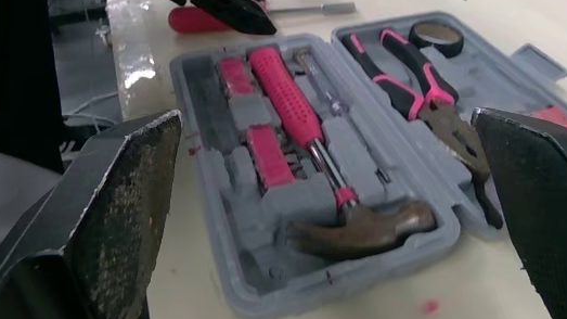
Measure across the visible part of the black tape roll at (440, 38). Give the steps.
Physical span ≈ 4.3 cm
Endpoints: (411, 28), (462, 46)
Span in the image = sqrt((462 - 411)^2 + (46 - 28)^2) = 54 px
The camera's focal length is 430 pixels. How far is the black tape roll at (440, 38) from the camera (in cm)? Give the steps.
Distance from the camera = focal length * physical span / span in the image = 430 * 4.3 / 54 = 34.2 cm
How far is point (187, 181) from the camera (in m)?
0.26
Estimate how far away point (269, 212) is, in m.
0.22
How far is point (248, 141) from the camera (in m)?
0.25
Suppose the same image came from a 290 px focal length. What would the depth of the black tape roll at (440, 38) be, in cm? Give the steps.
Distance from the camera = focal length * physical span / span in the image = 290 * 4.3 / 54 = 23.1 cm
